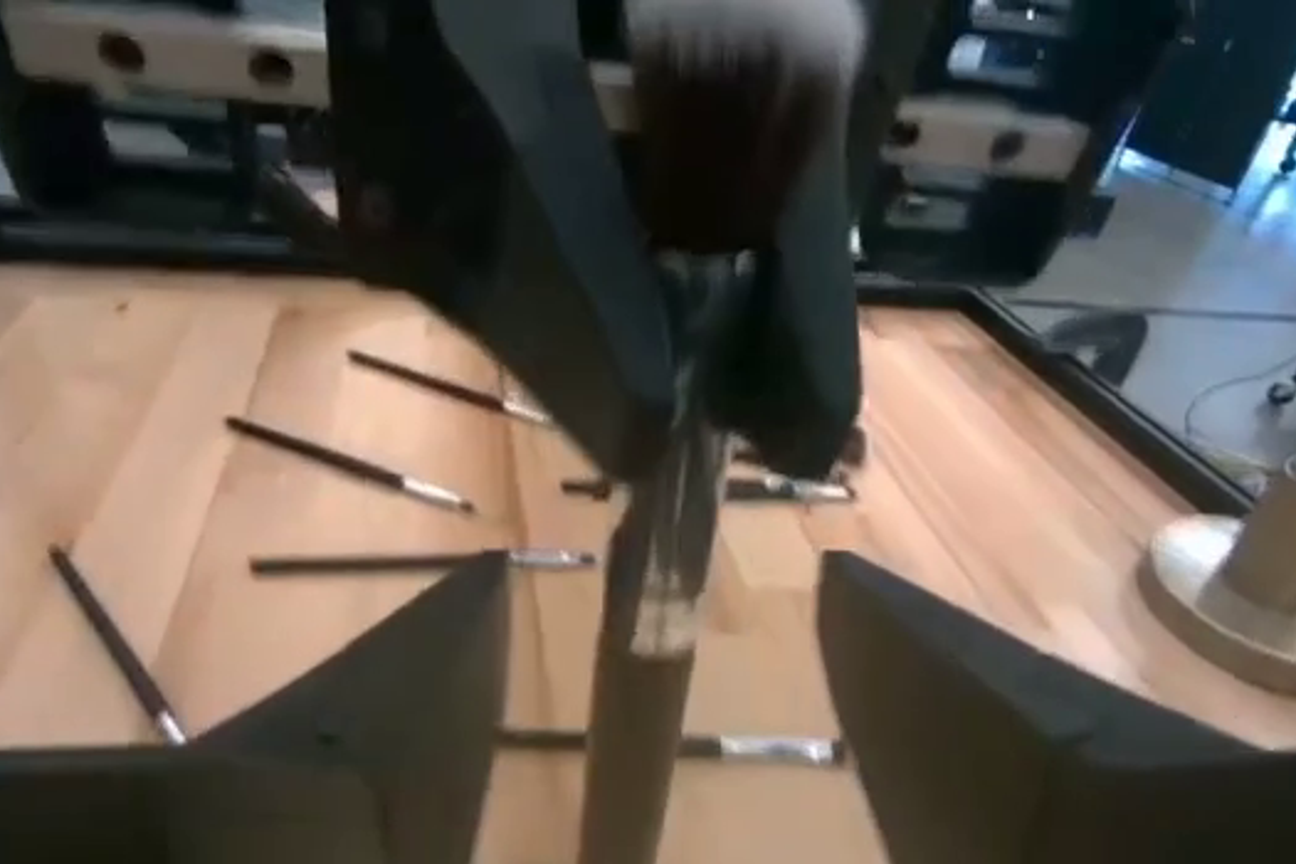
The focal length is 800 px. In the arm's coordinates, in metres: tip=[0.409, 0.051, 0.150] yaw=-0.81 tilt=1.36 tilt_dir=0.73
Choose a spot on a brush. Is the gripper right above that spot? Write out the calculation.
Brush: pixel (741, 62)
Spot straight below the gripper: (672, 585)
Error right in the picture ≈ -0.006 m (measured in the arm's xy plane; from this camera angle, the point appears right of the landing spot)
Error up in the picture ≈ -0.006 m (measured in the arm's xy plane; from this camera angle, the point appears above the landing spot)
Picture right, in the arm's axes = (cos(yaw), sin(yaw)) = (cos(-0.81), sin(-0.81)) = (0.689, -0.724)
Picture up, in the arm's axes = (-sin(yaw), cos(yaw)) = (0.724, 0.689)
Move = error right × picture right + error up × picture up = -0.006 × (0.689, -0.724) + (-0.006) × (0.724, 0.689) = (-0.008, 0.000) m
Target = tip + move = (0.409, 0.051) + (-0.008, 0.000) = (0.401, 0.051) m
Distance to move = √((-0.008)² + 0.000²) = 0.008 m
Lined up (within 0.02 m)? 0.008 < 0.02, so yes
